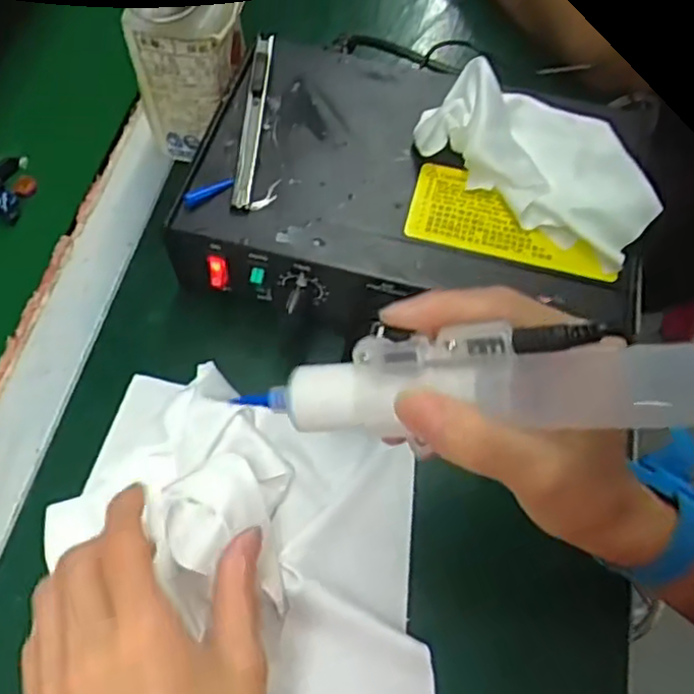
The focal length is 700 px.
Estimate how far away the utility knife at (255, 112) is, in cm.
38.2
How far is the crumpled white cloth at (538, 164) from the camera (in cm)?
36.4
